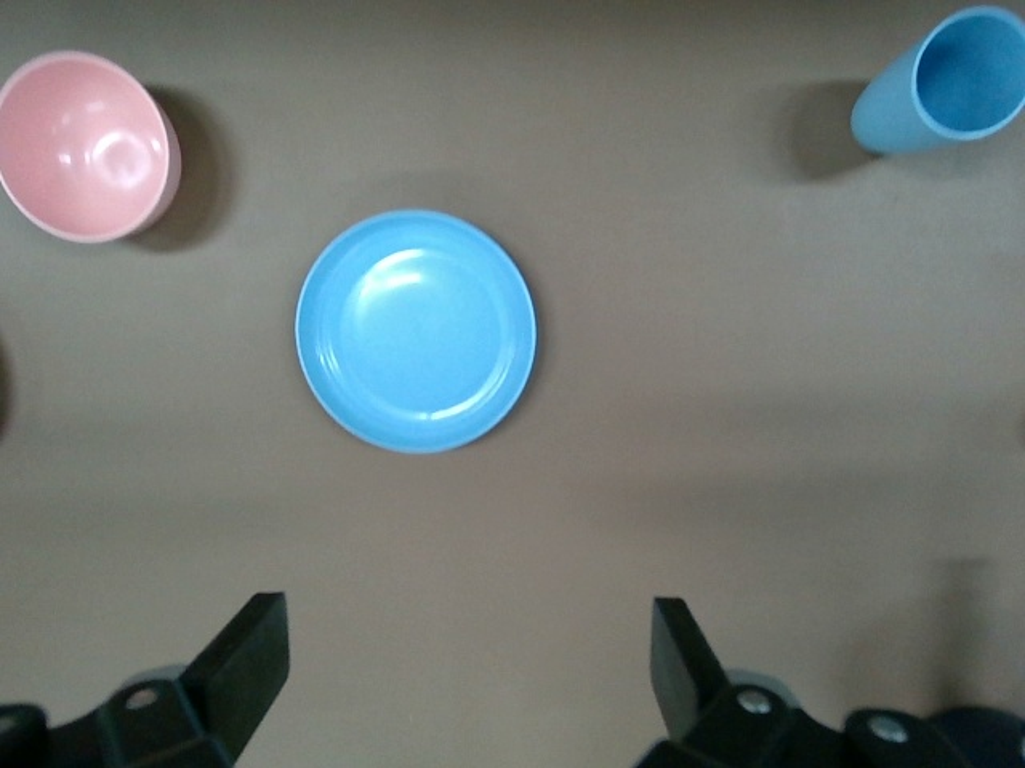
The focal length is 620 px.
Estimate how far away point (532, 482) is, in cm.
55.0
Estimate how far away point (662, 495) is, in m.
0.549
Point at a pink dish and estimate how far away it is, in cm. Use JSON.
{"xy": [90, 156], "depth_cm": 50.1}
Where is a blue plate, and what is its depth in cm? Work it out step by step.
Position in the image: (414, 316)
Opposite edges: (416, 212), (416, 452)
Size in the image = 452 - 212 = 240 px
True size ≈ 19.9 cm
Distance from the camera = focal length * true size / size in the image = 620 * 19.9 / 240 = 51.4 cm
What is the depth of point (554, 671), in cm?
57.7
